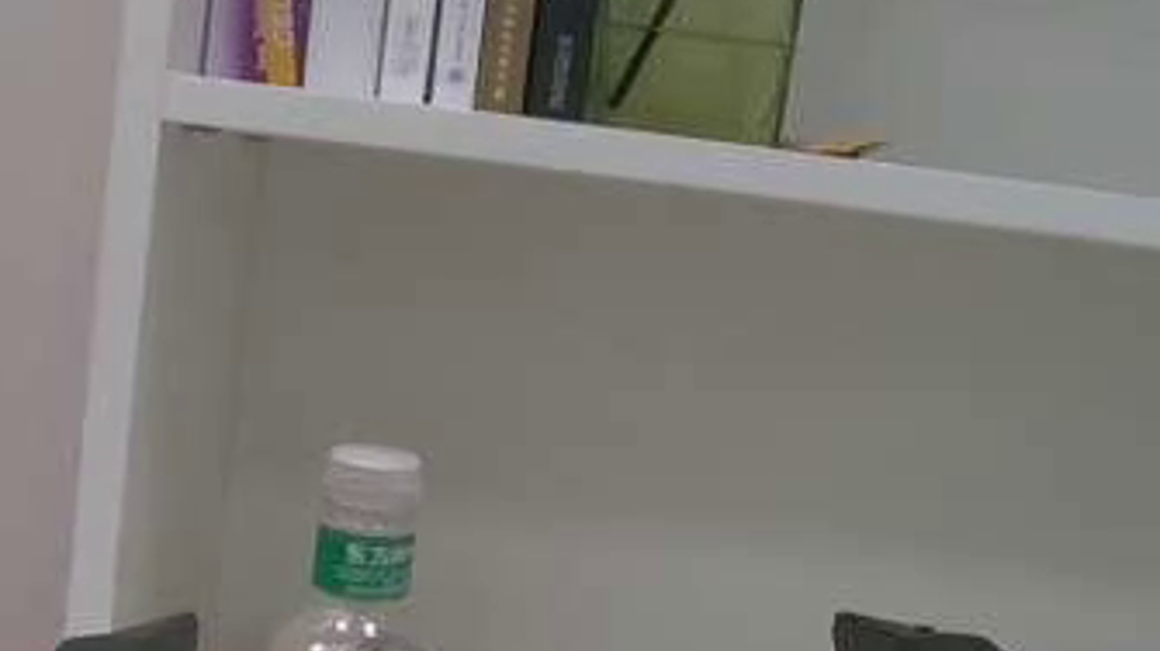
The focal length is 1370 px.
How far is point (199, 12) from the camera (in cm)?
55.6
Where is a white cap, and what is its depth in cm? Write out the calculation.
Position in the image: (368, 479)
Edges: (323, 479), (420, 479)
Span in pixels = 420 − 323 = 97 px
Real span ≈ 3.9 cm
Depth = focal length × real span / span in pixels = 1370 × 3.9 / 97 = 55.1 cm
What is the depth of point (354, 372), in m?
0.771
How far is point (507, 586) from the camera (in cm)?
78.1
